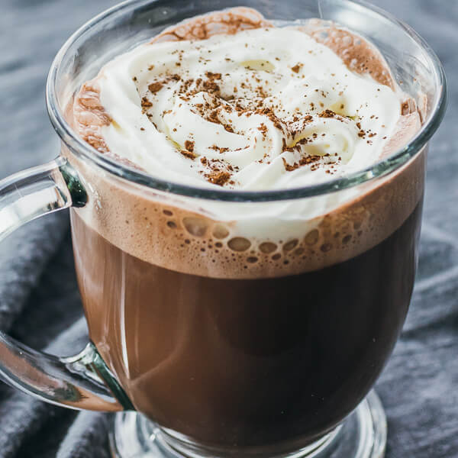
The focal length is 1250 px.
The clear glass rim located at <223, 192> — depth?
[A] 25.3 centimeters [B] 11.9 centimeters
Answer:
A
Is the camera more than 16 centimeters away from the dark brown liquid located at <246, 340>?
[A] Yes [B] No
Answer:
A
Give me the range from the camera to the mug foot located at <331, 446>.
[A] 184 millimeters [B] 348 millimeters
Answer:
B
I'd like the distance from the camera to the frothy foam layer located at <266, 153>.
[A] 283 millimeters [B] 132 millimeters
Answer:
A
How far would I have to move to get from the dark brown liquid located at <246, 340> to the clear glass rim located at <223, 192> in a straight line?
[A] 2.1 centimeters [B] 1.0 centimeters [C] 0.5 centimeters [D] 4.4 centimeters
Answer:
D
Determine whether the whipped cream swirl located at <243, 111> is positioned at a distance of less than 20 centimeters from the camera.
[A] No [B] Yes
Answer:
A
